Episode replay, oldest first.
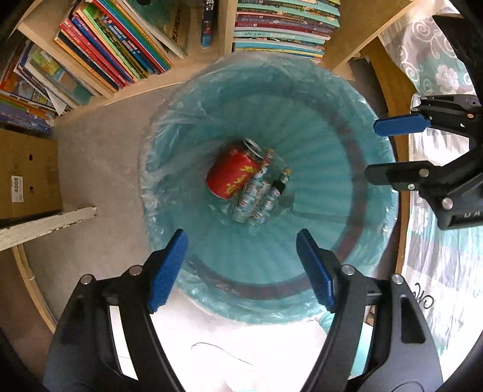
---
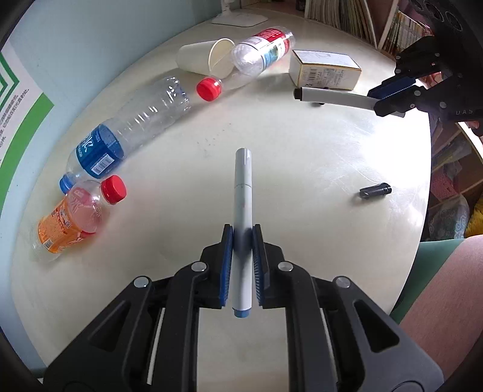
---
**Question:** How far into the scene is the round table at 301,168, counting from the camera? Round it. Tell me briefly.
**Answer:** 8 inches from the camera.

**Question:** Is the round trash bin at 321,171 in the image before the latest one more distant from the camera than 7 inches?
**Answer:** Yes.

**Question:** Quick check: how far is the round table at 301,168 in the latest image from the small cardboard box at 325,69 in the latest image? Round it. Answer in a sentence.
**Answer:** That's roughly 7 inches.

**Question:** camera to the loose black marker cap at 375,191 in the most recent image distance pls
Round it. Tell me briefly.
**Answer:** Roughly 7 inches.

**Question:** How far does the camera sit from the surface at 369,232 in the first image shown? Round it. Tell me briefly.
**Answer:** About 7 inches from the camera.

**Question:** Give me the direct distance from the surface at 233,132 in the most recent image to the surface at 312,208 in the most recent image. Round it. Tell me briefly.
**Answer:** Looks like 5 inches.

